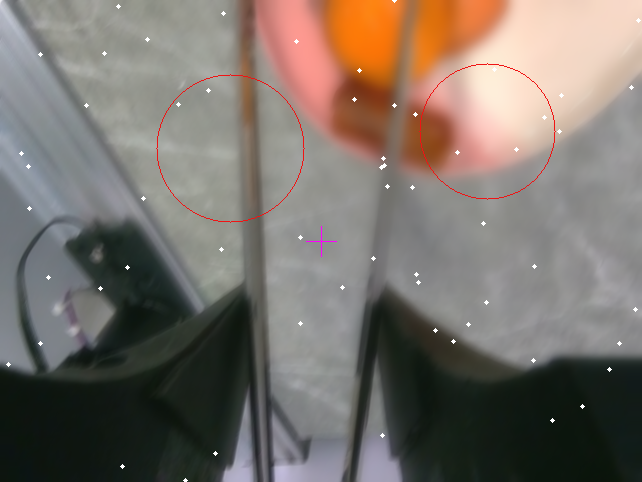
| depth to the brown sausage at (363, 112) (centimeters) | 22.4 |
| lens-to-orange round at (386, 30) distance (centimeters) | 17.9 |
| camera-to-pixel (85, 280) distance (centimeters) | 35.9 |
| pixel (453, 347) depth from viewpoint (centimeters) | 8.4 |
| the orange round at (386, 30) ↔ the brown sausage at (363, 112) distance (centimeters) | 5.1 |
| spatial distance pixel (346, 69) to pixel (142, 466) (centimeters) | 18.8 |
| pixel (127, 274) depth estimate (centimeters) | 34.4 |
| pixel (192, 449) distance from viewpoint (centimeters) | 7.9 |
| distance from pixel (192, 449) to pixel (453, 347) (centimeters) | 5.8 |
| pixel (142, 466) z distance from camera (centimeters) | 6.5 |
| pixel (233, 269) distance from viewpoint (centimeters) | 33.4 |
